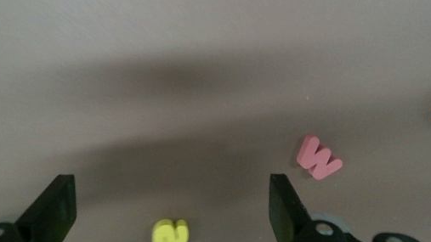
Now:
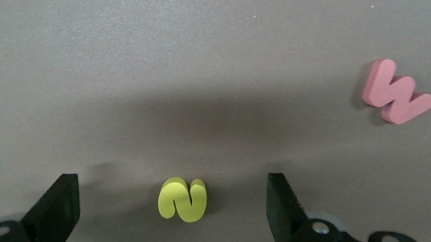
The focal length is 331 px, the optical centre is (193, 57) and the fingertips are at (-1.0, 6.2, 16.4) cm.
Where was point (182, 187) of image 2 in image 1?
[170, 228]
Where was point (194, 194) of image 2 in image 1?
[179, 231]
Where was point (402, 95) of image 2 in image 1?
[322, 160]
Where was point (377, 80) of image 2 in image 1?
[307, 150]
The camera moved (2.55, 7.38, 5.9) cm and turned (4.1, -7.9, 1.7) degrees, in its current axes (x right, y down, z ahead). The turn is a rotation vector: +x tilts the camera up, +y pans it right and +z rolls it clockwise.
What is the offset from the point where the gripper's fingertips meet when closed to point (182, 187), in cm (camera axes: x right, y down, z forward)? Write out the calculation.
Same point in image 1: (170, 228)
Lens distortion: small
Corrected for the turn = (170, 228) rotated by (-4.1, 7.9, -1.7) degrees = (221, 259)
Parallax in y = 259 - 187 = 72 px
Pixels from centre = 259 - 57 = 202 px
Depth = (focal length × move down - pixels from centre × move ahead) / parallax = (331 × 7.38 - 202 × 5.9) / 72 = (2442.78 - 1191.8) / 72 = 1250.98 / 72 = 17.4 cm
Right of the camera = (x - centre x) × depth / focal length = (182 - 193) × 17.4 / 331 = -0.6 cm
Down from the camera = (y - centre y) × depth / focal length = (187 - 57) × 17.4 / 331 = 6.8 cm
From the fingertips = (right, down, depth) - fingertips = (-0.6, 6.8, 17.4) - (-1.0, 6.2, 16.4) = (0.4, 0.6, 1.0) cm
Is that point where the fingertips would close? maybe
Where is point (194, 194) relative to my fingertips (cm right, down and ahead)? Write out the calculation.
Same point in image 1: (179, 231)
Lens distortion: small
Corrected for the turn = (179, 231) rotated by (-4.1, 7.9, -1.7) degrees = (231, 263)
Parallax in y = 263 - 194 = 69 px
Pixels from centre = 263 - 57 = 206 px
Depth = (focal length × move down - pixels from centre × move ahead) / parallax = (331 × 7.38 - 206 × 5.9) / 69 = (2442.78 - 1215.4) / 69 = 1227.38 / 69 = 17.8 cm
Right of the camera = (x - centre x) × depth / focal length = (194 - 193) × 17.8 / 331 = 0.1 cm
Down from the camera = (y - centre y) × depth / focal length = (194 - 57) × 17.8 / 331 = 7.4 cm
From the fingertips = (right, down, depth) - fingertips = (0.1, 7.4, 17.8) - (-1.0, 6.2, 16.4) = (1.1, 1.2, 1.4) cm
Is that point where the fingertips would close? maybe
